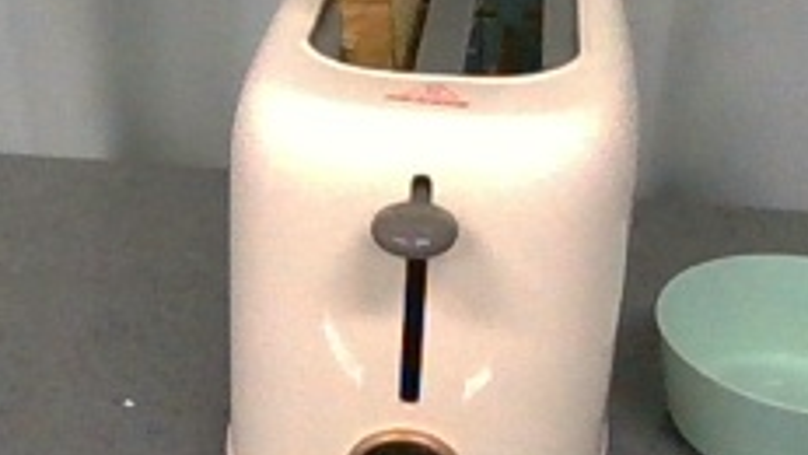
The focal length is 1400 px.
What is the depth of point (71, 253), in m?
0.685
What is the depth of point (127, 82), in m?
0.758
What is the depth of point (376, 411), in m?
0.442
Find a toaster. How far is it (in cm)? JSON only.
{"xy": [428, 218], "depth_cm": 39.2}
